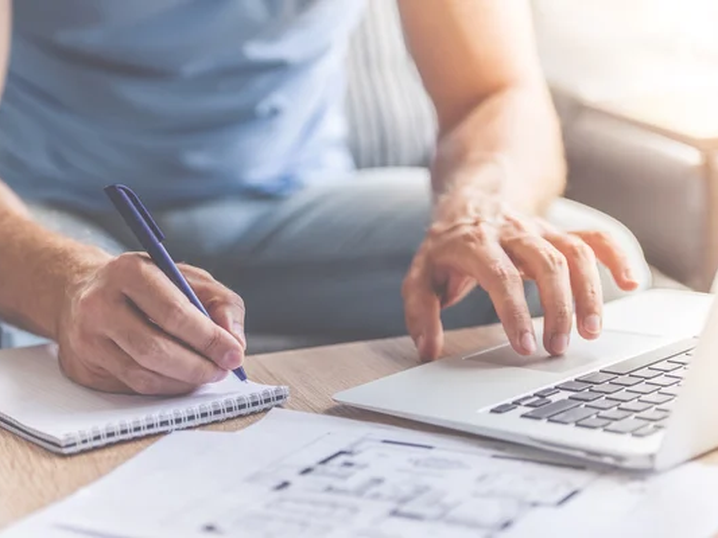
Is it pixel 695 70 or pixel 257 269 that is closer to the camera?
pixel 257 269

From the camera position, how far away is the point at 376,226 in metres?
1.37

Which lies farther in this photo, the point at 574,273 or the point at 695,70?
the point at 695,70

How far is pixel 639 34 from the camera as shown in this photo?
2.00 m

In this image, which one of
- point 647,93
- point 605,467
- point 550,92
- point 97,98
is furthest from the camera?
point 647,93

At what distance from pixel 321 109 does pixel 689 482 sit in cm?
95

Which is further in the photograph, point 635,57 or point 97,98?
point 635,57

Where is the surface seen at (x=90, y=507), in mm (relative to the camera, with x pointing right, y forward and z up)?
(-131, 512, -116)

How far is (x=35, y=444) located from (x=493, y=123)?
2.58 ft

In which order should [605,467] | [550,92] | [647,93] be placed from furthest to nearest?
[647,93]
[550,92]
[605,467]

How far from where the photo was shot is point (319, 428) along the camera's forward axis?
627 millimetres

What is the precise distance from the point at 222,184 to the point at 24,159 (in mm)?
235

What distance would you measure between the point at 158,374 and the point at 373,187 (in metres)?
0.76

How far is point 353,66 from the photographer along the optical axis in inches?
57.6

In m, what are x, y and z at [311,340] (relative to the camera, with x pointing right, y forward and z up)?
(-0.06, 1.33, -0.09)

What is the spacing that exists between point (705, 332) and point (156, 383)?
0.35m

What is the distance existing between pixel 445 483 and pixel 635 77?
5.32 ft

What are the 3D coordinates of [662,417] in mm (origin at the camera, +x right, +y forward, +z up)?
(168, 583, -82)

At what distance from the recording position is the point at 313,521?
484 millimetres

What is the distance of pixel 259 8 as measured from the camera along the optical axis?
1.32 m

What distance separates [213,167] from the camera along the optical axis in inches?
50.3

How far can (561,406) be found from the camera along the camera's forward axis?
24.4 inches

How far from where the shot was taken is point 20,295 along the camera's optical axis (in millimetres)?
883
